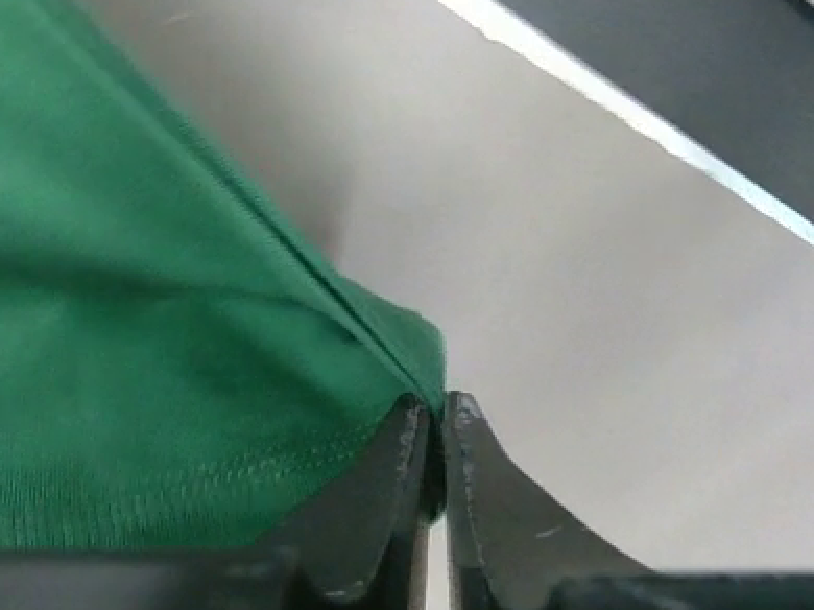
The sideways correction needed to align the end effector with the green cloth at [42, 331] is 8 centimetres left.
